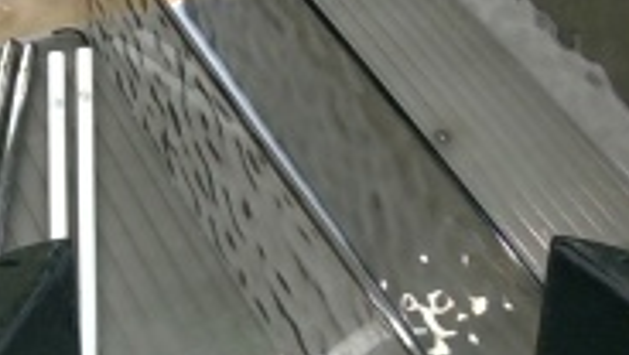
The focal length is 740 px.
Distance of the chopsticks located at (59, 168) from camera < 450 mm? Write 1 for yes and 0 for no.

1

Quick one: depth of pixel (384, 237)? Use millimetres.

about 281 mm

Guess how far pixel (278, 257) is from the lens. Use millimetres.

about 243 mm

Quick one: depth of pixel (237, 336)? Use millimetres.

about 267 mm

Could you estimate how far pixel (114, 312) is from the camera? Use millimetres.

about 262 mm

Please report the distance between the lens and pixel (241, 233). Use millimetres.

about 264 mm

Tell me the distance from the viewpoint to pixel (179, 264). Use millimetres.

about 281 mm

